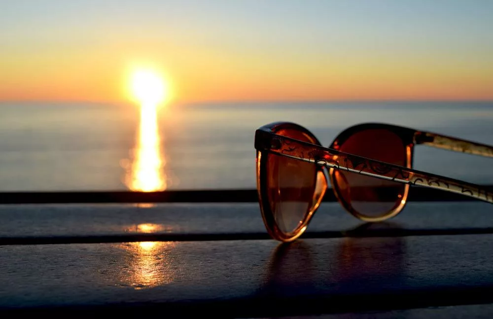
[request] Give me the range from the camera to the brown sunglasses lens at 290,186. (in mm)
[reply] about 368mm
